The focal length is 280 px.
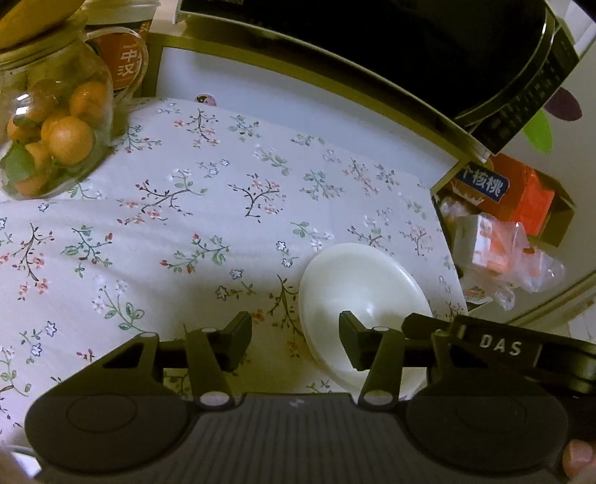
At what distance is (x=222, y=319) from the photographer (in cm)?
17.1

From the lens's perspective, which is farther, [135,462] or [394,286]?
[394,286]

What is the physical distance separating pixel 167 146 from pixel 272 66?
15.0 centimetres

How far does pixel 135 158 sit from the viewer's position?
200 millimetres

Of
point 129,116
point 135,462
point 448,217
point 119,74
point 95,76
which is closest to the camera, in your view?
point 135,462

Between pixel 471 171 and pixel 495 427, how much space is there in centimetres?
61.2

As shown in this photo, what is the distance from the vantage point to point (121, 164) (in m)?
0.19

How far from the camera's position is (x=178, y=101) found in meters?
0.26

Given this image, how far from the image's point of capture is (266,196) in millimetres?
242

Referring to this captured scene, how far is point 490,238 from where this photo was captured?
406 millimetres

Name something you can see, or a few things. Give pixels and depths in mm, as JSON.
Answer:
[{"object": "black microwave", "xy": [373, 48], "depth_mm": 202}, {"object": "floral tablecloth", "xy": [186, 209], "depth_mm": 200}, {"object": "white bowl", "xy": [358, 298], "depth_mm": 204}]

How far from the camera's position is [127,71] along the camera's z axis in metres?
0.19

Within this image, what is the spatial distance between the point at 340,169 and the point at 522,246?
0.35m

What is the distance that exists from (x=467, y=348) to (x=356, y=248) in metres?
0.13

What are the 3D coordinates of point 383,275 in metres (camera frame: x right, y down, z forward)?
(0.068, 0.019, 0.205)

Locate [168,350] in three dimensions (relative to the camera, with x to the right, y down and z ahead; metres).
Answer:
(-0.044, 0.034, 0.085)

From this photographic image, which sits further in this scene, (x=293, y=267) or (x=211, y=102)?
(x=211, y=102)

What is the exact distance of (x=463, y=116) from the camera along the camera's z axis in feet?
0.84
